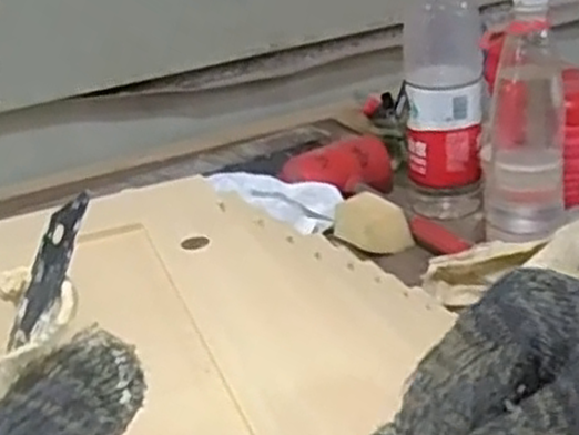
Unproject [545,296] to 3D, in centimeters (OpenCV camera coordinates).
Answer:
(7.5, 2.3, 25.5)

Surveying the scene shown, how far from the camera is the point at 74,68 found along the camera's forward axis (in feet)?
4.08

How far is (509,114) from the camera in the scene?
3.319ft

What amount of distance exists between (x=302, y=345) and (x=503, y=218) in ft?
2.01

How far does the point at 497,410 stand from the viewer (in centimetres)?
24.3

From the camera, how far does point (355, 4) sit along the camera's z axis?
55.25 inches

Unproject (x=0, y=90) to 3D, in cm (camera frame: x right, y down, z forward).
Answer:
(-41.2, -18.1, 119.6)

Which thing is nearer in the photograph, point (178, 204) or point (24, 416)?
point (24, 416)

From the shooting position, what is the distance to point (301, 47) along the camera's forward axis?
1.39 m

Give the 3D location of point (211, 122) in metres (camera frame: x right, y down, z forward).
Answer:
(-0.126, -0.153, 1.365)

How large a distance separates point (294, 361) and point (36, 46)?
1.00 meters

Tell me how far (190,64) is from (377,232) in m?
0.51

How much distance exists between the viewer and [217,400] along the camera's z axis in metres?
0.32

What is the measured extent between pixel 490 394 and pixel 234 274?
0.571 ft

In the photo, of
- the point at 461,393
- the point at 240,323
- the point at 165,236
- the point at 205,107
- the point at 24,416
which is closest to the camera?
the point at 24,416

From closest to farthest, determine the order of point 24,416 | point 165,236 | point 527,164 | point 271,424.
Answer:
point 24,416
point 271,424
point 165,236
point 527,164

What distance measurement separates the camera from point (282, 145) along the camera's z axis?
1.18 meters

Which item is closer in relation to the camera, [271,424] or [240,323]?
[271,424]

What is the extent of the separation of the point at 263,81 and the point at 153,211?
3.057 ft

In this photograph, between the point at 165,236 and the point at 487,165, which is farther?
the point at 487,165

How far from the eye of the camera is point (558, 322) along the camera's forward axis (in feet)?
0.82

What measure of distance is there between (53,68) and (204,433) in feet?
3.35

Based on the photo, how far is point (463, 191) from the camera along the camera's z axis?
3.386 feet
